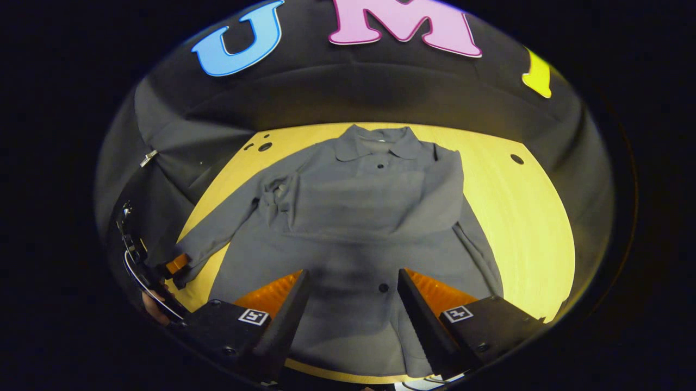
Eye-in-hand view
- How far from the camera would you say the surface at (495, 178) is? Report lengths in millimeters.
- 319 millimeters.
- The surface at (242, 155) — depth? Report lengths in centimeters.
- 53.1 centimeters.
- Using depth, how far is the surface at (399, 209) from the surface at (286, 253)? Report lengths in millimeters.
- 215 millimeters.
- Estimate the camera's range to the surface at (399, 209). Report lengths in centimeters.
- 29.7 centimeters.
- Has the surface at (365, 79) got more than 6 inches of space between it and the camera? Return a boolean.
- True
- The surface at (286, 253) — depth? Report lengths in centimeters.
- 27.2 centimeters.
